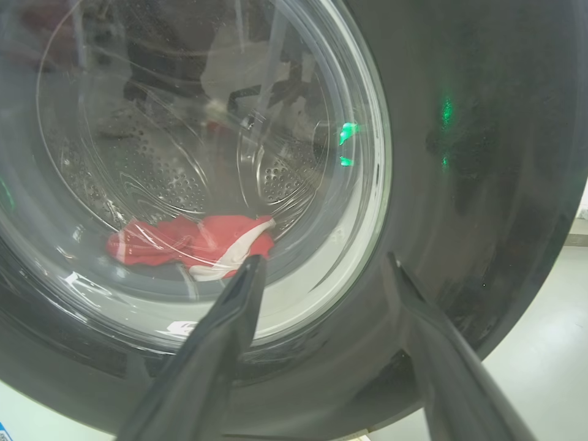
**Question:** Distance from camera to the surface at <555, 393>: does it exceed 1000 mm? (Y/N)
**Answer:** N.

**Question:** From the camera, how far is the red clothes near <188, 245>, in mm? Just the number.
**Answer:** 369

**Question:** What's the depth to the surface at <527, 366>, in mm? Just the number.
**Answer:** 681

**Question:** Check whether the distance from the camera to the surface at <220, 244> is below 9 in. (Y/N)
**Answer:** N.

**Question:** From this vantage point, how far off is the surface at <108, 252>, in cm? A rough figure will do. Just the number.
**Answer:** 34

